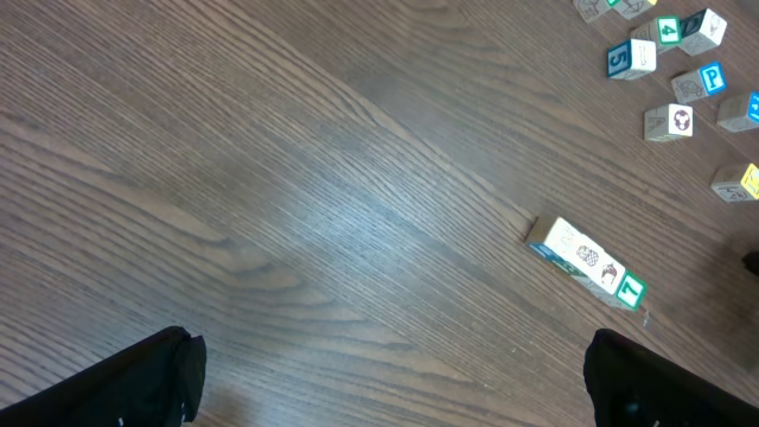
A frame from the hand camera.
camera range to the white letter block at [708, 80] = 401 mm.
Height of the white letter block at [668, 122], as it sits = 31 mm.
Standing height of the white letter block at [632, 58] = 32 mm.
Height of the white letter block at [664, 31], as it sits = 32 mm.
